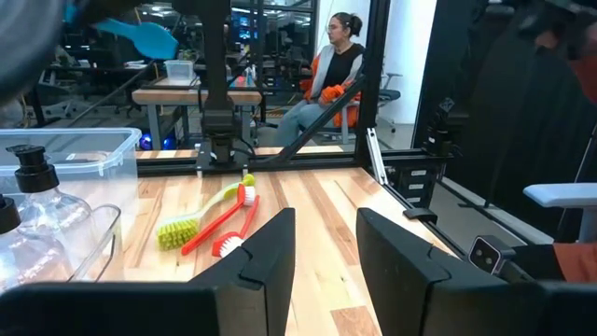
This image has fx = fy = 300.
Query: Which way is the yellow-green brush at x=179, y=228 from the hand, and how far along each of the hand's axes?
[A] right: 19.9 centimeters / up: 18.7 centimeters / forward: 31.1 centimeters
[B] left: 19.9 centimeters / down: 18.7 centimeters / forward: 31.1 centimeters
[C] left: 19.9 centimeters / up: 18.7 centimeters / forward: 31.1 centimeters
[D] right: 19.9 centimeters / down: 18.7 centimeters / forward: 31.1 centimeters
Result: [B] left: 19.9 centimeters / down: 18.7 centimeters / forward: 31.1 centimeters
